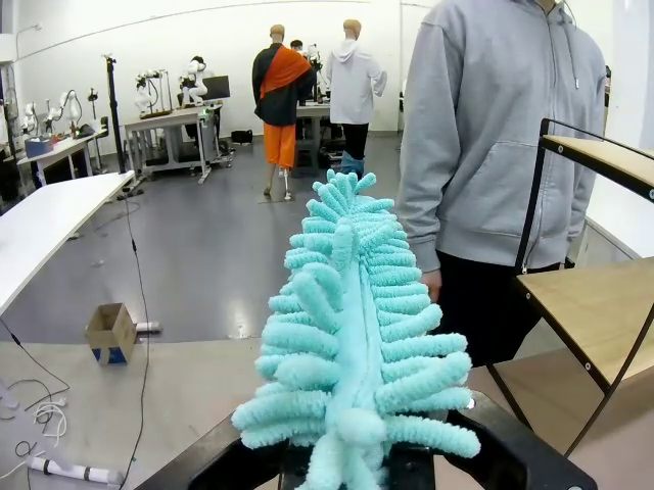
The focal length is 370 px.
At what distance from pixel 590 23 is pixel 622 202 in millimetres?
2524

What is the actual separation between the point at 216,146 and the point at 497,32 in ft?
14.260

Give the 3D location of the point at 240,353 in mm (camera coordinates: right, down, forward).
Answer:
(-427, 501, 1724)

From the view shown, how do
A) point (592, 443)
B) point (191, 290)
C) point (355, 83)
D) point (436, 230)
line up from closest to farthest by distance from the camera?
point (592, 443) → point (436, 230) → point (191, 290) → point (355, 83)

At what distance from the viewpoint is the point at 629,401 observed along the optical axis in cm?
39.3

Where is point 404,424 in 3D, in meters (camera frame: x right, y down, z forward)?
(0.019, 0.044, 0.086)

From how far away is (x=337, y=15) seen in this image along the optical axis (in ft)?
15.870

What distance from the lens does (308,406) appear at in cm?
8.7

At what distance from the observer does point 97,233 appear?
2963 mm

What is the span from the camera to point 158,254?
260.3cm

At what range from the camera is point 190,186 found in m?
3.923

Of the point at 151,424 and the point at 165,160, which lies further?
the point at 165,160

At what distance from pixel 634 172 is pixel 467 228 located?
50.2 centimetres

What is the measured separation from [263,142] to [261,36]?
1696 millimetres

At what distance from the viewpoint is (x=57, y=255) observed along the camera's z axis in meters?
2.633

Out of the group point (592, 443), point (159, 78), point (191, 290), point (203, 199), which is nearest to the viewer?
point (592, 443)

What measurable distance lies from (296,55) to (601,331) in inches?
119.66

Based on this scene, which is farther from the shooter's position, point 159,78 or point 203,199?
point 159,78

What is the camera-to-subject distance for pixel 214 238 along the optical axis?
9.237 ft

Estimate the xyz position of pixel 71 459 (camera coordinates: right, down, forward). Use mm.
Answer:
(-1077, 875, 1094)

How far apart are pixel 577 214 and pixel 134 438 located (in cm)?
173.8

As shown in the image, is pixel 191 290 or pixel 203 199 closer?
pixel 191 290

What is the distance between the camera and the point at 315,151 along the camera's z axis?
4114 mm
